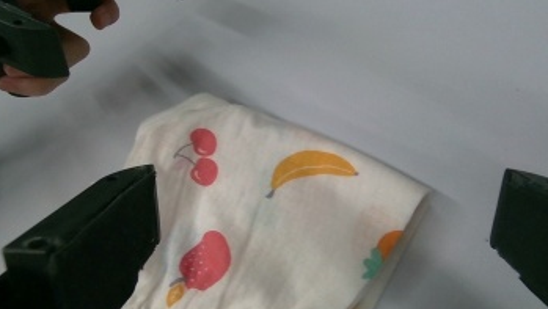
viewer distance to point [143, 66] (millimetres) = 305
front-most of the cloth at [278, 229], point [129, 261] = point [129, 261]
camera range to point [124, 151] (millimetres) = 259
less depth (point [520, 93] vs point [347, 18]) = point [520, 93]
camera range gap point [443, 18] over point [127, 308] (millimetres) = 33
